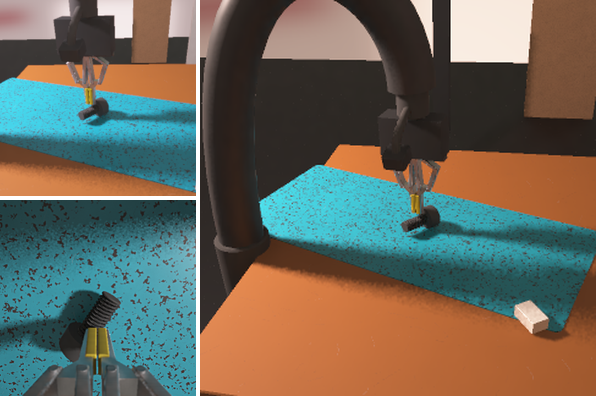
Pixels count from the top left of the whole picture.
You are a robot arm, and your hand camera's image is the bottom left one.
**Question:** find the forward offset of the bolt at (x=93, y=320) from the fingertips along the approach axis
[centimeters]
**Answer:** 1.1 centimeters

